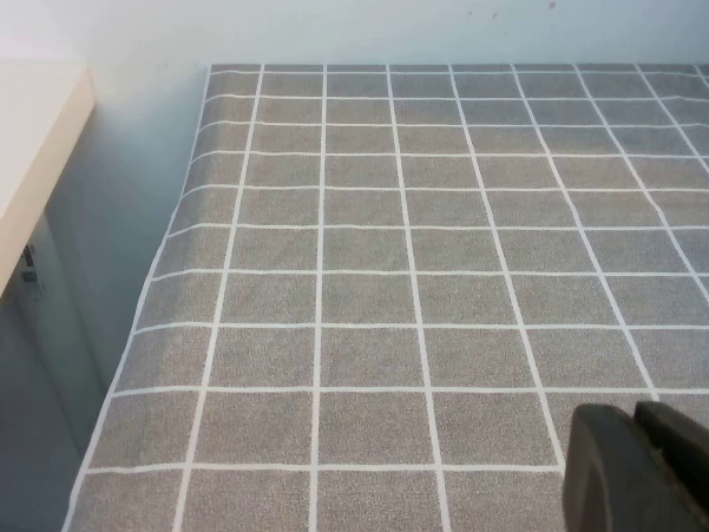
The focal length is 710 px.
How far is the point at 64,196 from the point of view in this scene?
62.3cm

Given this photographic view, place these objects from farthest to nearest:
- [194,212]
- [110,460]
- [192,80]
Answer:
[192,80] → [194,212] → [110,460]

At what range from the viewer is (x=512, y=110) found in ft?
1.67

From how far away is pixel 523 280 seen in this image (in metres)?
0.37

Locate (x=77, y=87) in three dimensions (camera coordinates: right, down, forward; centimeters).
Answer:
(-20.4, -13.1, 52.8)

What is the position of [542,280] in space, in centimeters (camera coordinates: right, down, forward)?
(9.7, 0.7, 37.1)

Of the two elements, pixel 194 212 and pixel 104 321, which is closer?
pixel 194 212

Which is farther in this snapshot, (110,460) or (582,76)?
(582,76)

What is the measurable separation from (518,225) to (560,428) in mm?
139

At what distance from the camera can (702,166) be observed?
18.02 inches

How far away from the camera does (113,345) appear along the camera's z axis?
74.1 centimetres

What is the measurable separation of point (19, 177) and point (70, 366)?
289 mm

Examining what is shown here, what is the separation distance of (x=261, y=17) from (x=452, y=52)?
14.7 cm

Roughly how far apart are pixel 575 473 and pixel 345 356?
0.22 metres

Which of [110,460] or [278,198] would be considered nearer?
[110,460]

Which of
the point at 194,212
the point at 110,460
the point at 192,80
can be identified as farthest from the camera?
the point at 192,80

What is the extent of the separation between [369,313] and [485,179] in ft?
0.45

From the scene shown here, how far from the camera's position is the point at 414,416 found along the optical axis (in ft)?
0.99

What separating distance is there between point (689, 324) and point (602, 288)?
4.4 cm

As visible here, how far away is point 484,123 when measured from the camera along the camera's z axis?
494 mm

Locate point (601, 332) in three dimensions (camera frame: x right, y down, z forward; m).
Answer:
(0.119, 0.032, 0.347)

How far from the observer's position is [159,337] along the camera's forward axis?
332mm

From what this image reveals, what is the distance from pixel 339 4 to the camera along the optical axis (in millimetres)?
527
